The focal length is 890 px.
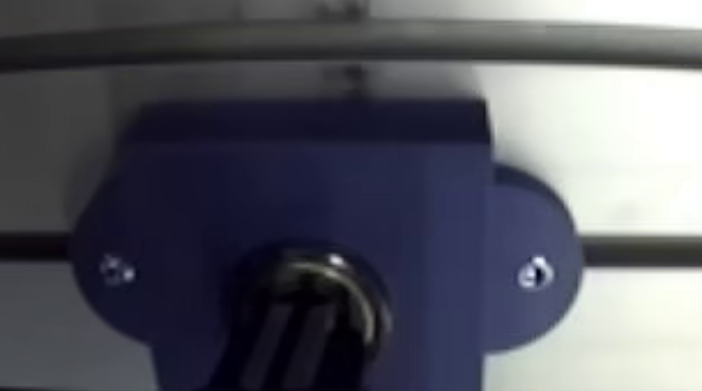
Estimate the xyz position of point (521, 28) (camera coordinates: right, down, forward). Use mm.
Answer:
(36, -36, 184)

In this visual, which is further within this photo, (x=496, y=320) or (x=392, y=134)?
(x=496, y=320)

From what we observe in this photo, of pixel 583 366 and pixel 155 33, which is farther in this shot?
pixel 583 366

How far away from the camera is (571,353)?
212 millimetres

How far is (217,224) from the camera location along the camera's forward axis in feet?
0.586

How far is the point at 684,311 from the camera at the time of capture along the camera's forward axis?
0.672 feet

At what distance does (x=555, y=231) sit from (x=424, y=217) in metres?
0.033

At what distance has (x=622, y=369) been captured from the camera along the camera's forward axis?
0.698 feet

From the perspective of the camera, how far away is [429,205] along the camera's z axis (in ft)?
0.565

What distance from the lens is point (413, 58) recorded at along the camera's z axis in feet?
0.610

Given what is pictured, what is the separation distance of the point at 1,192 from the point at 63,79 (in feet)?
0.117

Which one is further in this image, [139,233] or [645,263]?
[645,263]

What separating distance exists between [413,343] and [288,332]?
34 millimetres

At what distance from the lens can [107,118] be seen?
0.647 ft

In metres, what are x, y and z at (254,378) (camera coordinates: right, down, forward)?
(-0.017, 0.031, 0.150)

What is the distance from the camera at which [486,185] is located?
0.169m

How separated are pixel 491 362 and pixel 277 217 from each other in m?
0.073

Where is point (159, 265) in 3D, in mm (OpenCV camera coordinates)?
(-40, 14, 183)

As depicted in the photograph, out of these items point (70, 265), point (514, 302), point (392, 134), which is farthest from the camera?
point (70, 265)

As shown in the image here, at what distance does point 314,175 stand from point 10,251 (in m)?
0.096

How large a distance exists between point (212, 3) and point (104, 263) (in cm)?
6.5

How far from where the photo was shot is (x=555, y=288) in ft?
0.630

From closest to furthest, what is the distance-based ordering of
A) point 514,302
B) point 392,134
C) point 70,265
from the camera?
point 392,134 → point 514,302 → point 70,265
